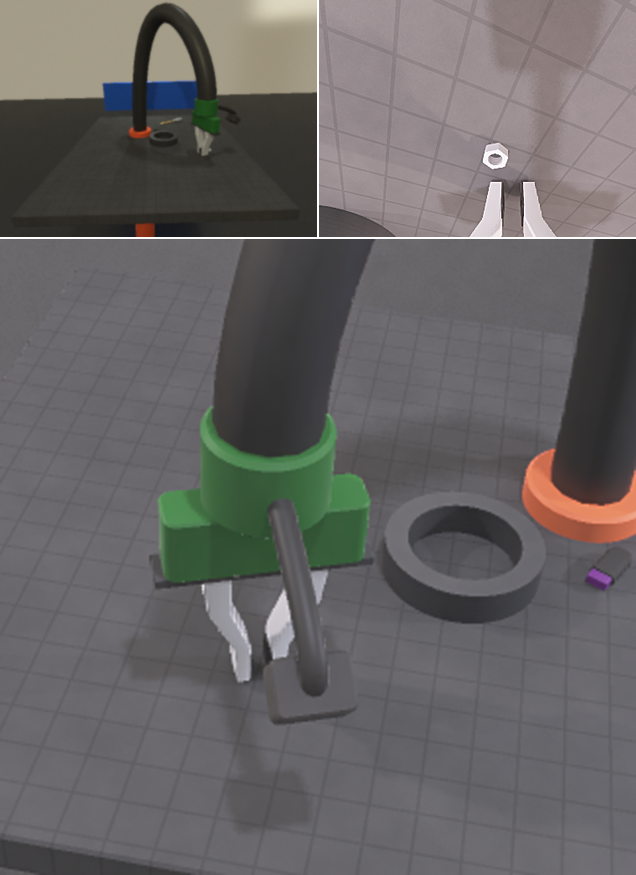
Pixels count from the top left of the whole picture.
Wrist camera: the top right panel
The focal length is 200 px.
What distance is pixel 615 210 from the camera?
127mm

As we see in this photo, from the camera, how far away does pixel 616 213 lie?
12.9 centimetres

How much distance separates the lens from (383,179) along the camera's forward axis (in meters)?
0.141

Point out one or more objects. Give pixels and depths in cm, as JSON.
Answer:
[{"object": "nut", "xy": [495, 160], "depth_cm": 11.7}]

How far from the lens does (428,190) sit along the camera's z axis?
0.142 metres

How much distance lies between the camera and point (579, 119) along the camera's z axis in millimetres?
99

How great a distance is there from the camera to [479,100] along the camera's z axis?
10.3 centimetres

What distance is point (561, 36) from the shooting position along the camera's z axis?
83 mm
